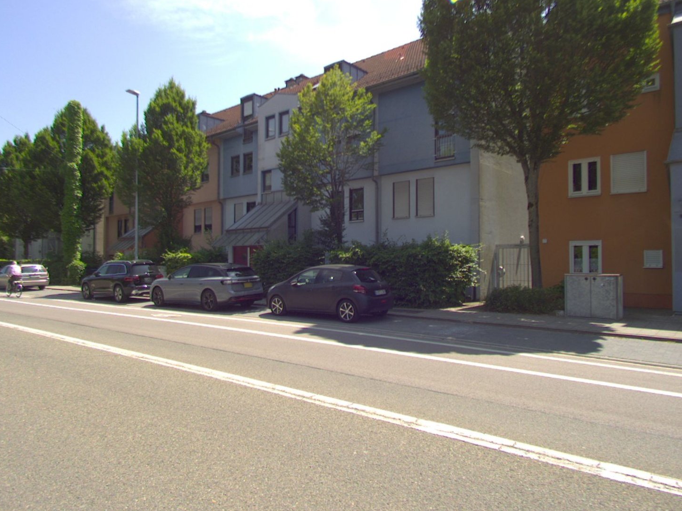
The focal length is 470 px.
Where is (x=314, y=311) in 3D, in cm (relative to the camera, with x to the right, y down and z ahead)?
(-74, 149, 1301)

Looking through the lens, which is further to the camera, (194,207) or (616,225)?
(194,207)

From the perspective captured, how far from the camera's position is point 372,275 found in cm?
1287

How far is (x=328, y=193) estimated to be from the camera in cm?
1886

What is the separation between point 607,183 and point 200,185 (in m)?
21.8

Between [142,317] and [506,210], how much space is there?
1445 centimetres

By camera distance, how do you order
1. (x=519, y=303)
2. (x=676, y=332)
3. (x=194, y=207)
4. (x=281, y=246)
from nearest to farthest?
1. (x=676, y=332)
2. (x=519, y=303)
3. (x=281, y=246)
4. (x=194, y=207)

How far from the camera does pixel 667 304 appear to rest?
14.9 m

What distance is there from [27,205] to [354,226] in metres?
22.3

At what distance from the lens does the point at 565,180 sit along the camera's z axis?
16.7 m

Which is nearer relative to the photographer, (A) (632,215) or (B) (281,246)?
(A) (632,215)

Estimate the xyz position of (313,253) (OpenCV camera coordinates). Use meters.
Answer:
(-1.08, -0.10, 18.32)

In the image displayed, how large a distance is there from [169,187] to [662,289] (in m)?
21.6

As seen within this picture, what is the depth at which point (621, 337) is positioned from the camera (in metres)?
10.1

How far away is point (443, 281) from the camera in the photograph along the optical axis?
15.1m

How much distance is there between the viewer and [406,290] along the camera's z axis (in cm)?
1496

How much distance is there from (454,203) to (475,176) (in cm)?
130

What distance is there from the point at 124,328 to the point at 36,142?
3242 centimetres

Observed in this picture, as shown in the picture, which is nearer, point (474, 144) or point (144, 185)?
point (474, 144)

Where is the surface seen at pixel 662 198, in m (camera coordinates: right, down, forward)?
(9.79, -1.71, 14.99)

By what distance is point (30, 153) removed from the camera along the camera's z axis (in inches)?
1180

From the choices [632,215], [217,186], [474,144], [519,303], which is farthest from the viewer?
[217,186]

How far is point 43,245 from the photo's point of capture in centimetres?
4251
